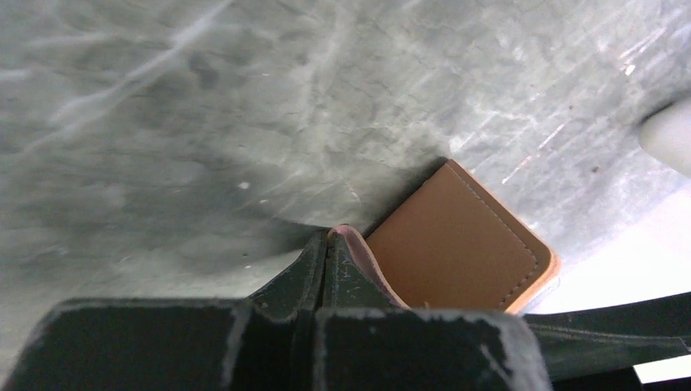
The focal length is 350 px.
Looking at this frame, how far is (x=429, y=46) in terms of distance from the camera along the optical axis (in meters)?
0.107

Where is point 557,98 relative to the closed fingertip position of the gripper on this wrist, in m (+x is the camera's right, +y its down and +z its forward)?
(0.110, -0.065, 0.020)

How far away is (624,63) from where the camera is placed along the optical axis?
17.8 centimetres

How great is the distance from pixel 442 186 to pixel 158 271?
4.49 inches

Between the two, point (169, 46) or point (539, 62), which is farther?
point (539, 62)

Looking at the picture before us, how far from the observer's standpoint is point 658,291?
62.9cm

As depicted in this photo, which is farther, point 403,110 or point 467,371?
point 403,110

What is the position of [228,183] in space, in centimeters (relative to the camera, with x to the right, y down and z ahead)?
(-3.5, -0.4, 10.6)

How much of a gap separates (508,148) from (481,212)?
2.46 inches

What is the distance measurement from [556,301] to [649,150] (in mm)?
563

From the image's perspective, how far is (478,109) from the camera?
143 mm

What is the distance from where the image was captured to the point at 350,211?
14.8cm

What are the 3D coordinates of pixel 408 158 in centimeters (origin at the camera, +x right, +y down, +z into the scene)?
(2.6, -1.6, 14.2)

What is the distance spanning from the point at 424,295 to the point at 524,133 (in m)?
0.100

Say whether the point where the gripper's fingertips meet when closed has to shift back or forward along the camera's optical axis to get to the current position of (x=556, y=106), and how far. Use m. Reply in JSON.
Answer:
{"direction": "forward", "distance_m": 0.025}

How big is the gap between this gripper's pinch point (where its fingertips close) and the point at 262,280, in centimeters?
3.5

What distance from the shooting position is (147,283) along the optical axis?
0.389 ft

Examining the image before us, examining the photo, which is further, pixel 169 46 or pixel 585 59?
pixel 585 59

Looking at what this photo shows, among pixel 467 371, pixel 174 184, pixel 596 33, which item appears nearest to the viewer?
pixel 467 371

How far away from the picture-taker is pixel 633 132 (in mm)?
263

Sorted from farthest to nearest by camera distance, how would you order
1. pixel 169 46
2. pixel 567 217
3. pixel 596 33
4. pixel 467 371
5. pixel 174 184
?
pixel 567 217 > pixel 596 33 > pixel 174 184 > pixel 169 46 > pixel 467 371

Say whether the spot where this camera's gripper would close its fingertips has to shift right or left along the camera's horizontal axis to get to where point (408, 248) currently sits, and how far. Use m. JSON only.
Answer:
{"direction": "right", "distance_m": 0.033}

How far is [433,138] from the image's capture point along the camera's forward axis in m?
0.141

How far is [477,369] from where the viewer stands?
0.030 meters

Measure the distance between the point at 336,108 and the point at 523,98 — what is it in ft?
0.315

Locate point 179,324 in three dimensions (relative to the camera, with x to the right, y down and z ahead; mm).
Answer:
(-15, 12, 32)

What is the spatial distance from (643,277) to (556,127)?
66.0 cm
